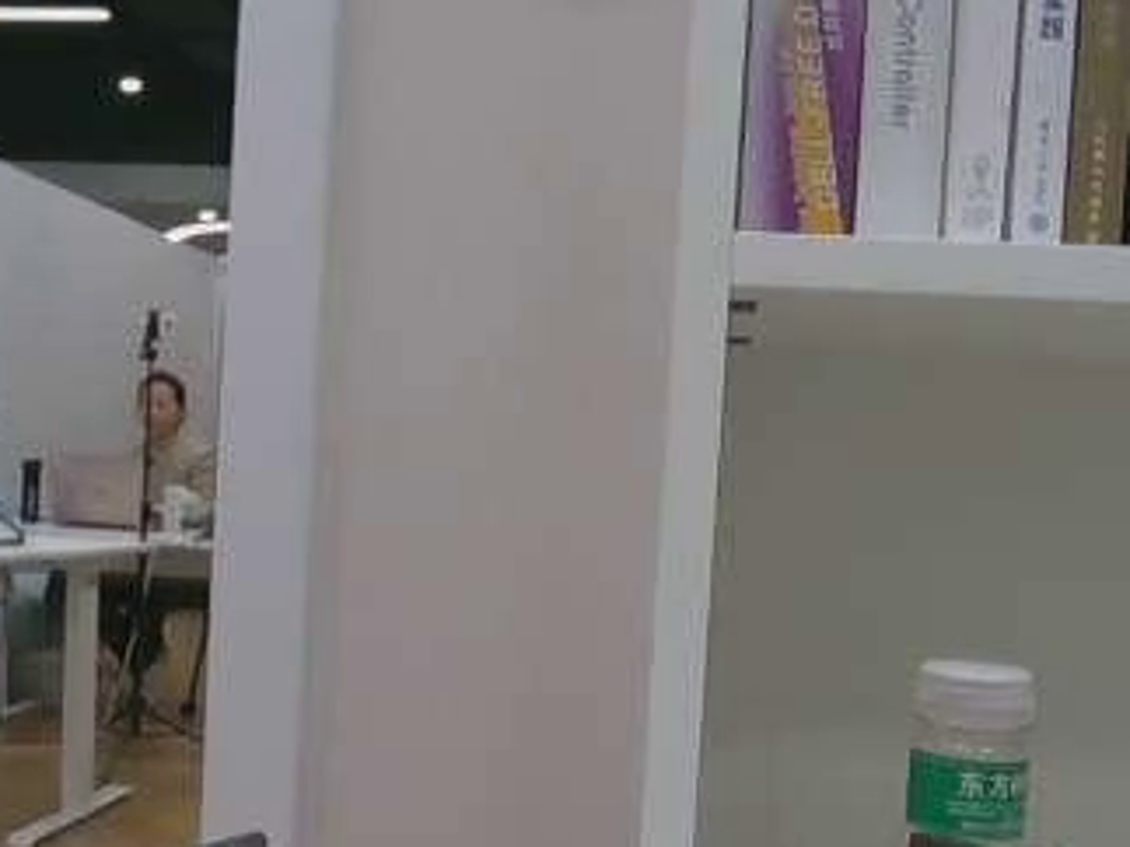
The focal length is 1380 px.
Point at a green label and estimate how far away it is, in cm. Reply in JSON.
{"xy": [960, 796], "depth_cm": 46.6}
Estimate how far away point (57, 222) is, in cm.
615.7
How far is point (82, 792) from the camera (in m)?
3.642
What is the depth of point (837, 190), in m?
0.505
